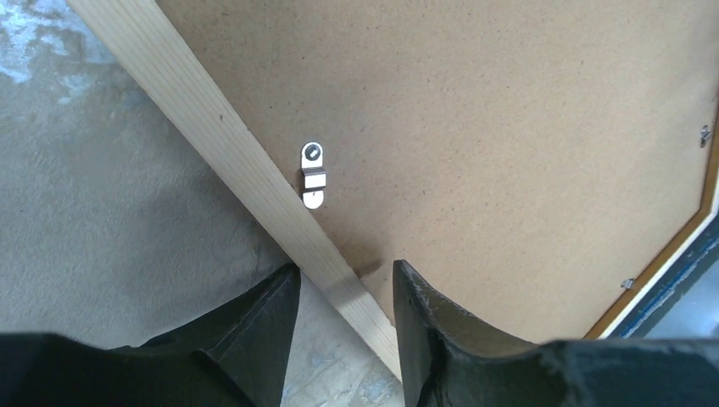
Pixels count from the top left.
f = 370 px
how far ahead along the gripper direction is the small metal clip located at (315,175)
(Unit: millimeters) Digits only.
14
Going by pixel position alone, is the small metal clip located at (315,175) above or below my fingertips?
above
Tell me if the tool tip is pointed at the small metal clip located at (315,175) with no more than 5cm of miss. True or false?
true
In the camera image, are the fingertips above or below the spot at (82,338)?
above
